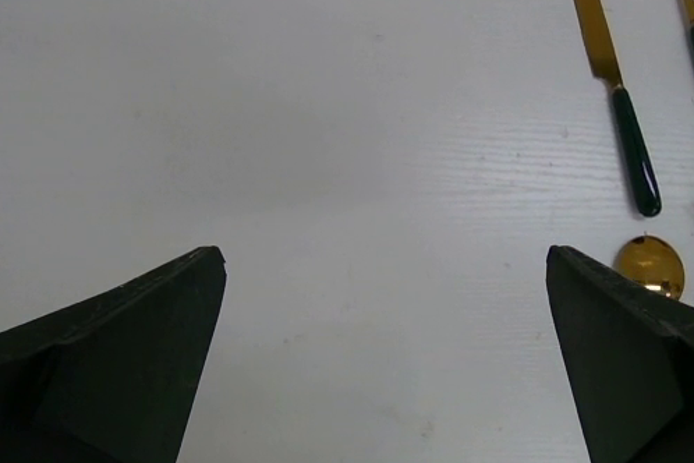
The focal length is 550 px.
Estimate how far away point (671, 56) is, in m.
0.35
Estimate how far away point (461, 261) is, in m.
0.33
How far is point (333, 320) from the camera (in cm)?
32.0
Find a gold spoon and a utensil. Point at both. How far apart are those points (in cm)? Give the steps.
Gold spoon: pixel (647, 260), depth ≈ 33.0 cm
Utensil: pixel (591, 20), depth ≈ 35.0 cm
Gap in the image plane ≈ 15.5 cm
Depth gap = 35.0 − 33.0 = 2.0 cm
Distance = √(gap in the image plane² + depth gap²) = √(15.5² + 2.0²) = 15.6 cm
